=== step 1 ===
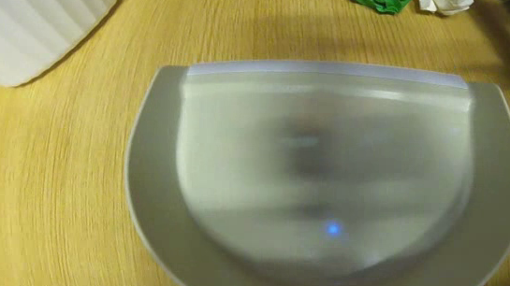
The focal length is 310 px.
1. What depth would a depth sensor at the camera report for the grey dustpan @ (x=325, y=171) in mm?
Roughly 157mm from the viewpoint.
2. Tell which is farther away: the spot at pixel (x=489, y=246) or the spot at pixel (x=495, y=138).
The spot at pixel (x=495, y=138) is farther.
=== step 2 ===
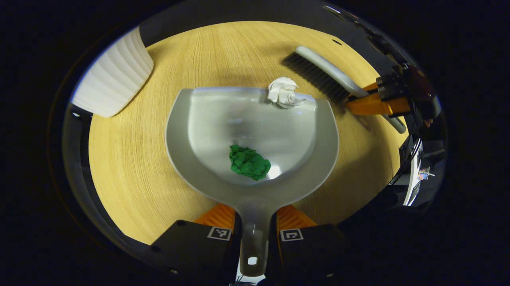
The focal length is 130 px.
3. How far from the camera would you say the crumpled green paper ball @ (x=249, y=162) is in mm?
Roughly 153mm from the viewpoint.
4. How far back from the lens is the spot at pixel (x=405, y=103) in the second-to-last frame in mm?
158mm, roughly.
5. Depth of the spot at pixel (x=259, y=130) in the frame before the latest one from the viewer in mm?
169mm from the camera.
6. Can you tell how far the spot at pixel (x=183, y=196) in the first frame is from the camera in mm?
163mm from the camera.
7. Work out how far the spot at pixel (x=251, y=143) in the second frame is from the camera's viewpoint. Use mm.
The spot at pixel (x=251, y=143) in the second frame sits about 161mm away.
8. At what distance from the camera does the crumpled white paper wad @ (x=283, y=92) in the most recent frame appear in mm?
About 158mm.
